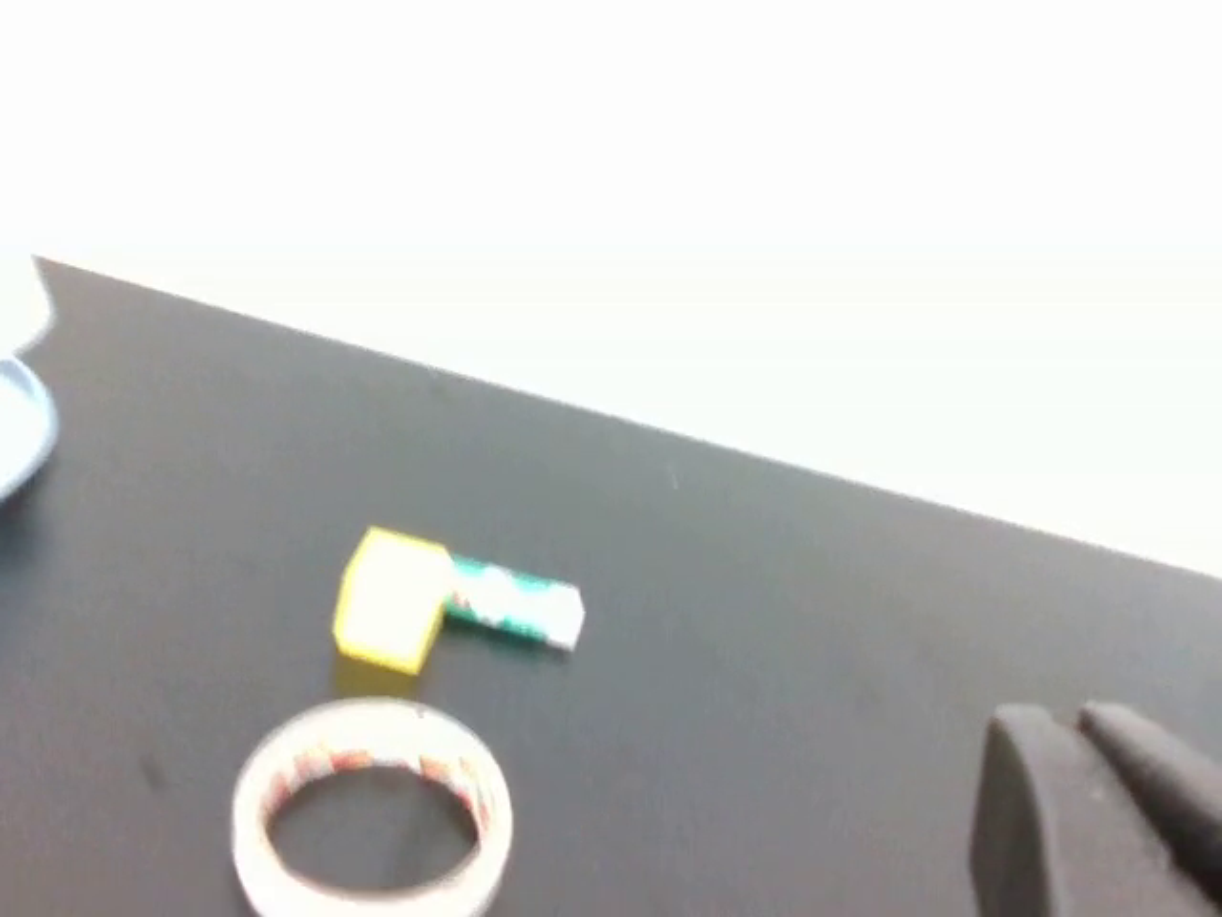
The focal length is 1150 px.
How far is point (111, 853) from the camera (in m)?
0.41
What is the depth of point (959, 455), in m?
0.76
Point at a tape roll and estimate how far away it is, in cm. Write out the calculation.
Position in the image: (337, 736)
Edges: (233, 808), (510, 808)
Size in the image = 510 − 233 = 277 px
Physical size ≈ 9.9 cm
Distance from the camera = focal length × physical size / size in the image = 1150 × 9.9 / 277 = 41.1 cm
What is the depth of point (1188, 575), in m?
0.74
